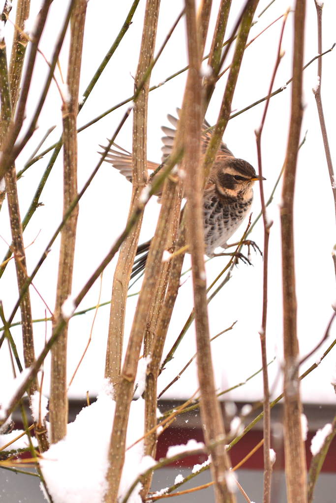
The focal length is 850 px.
which one is more distant the spot at pixel column 120, row 418 or the spot at pixel column 89, row 388 The spot at pixel column 89, row 388 is farther.
what's the real distance the spot at pixel column 120, row 418 to the bird at column 216, row 190
Roughly is fine. That's roughly 15 inches.
At what distance from the camera does the spot at pixel column 195, row 120 appear? Roughly is fine. Close to 16 inches.
At what distance from the camera does the bird at column 216, row 190 appear? Roughly is fine. 31 inches from the camera.
Range to the spot at pixel column 92, row 424? Roughly is fine. About 19 inches from the camera.
